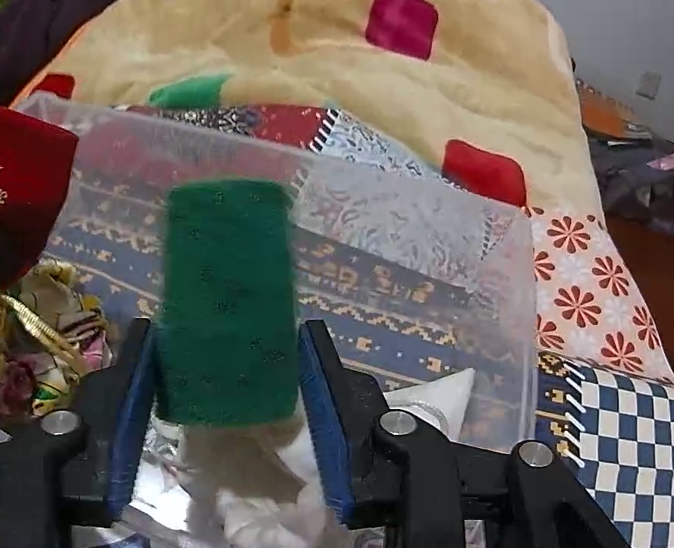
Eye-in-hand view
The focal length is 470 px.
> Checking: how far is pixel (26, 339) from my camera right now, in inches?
Roughly 6.3 in.
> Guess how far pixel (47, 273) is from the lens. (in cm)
The camera is 18.5 cm from pixel (47, 273).
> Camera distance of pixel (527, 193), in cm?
Estimated at 41.1 cm.
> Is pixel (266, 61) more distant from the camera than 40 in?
No.
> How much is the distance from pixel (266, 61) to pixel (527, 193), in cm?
31.8 cm or so.
